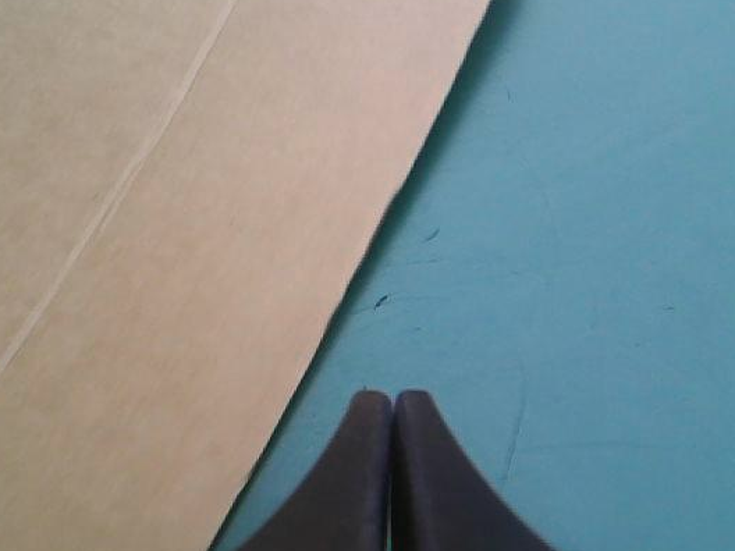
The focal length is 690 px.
- i need the depth for pixel (327, 291)
Report lengths in mm. Roughly is fine.
- 247 mm.
- How long would a straight line from pixel (717, 131) to pixel (327, 291) be? Report lengths in mm. Roughly is fine.
- 161 mm.
- Estimate the camera's range to pixel (617, 436). Report lengths in mm. Roughly is fine.
- 222 mm.
- Compute the depth of pixel (632, 544) in camera coordinates. Report lengths in mm. Roughly is fine.
- 210 mm.
